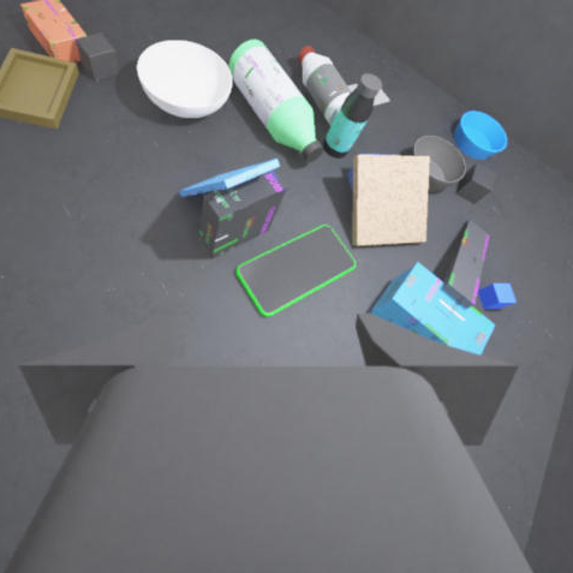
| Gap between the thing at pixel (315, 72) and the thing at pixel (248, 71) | 4.3 cm |
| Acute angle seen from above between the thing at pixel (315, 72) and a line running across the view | 63° |
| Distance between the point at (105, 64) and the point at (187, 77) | 11.8 cm |
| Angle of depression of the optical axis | 63° |
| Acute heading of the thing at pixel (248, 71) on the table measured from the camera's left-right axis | 57° |
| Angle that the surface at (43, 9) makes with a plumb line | 90° |
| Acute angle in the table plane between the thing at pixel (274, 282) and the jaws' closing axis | 33° |
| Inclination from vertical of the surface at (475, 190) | 1° |
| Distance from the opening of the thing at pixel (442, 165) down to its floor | 3.6 cm |
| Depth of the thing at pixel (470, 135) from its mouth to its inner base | 2.6 cm |
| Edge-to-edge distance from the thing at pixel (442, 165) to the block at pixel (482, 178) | 1.6 cm |
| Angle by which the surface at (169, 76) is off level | 36° |
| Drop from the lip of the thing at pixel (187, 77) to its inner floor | 4.3 cm |
